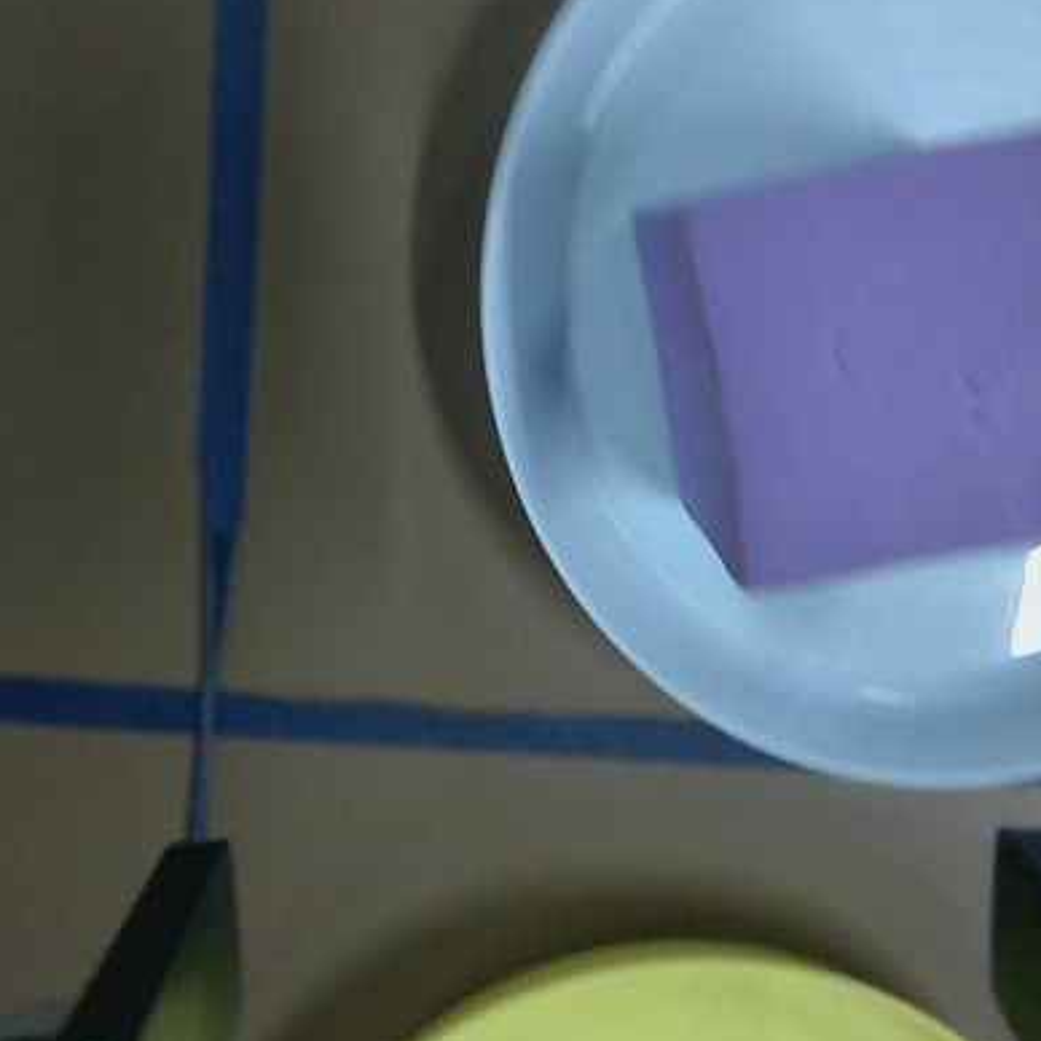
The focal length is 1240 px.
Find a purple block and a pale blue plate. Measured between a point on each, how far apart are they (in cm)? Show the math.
Purple block: pixel (884, 344), depth ≈ 20.0 cm
Pale blue plate: pixel (591, 122), depth ≈ 24.8 cm
Offset across the image ≈ 6.5 cm
Depth offset = 24.8 - 20.0 = 4.8 cm
Total distance = sqrt(offset across the image^2 + depth offset^2) = sqrt(6.5^2 + 4.8^2) = 8.1 cm
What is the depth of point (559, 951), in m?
0.281
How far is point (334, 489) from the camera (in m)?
0.258
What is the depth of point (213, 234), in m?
0.249
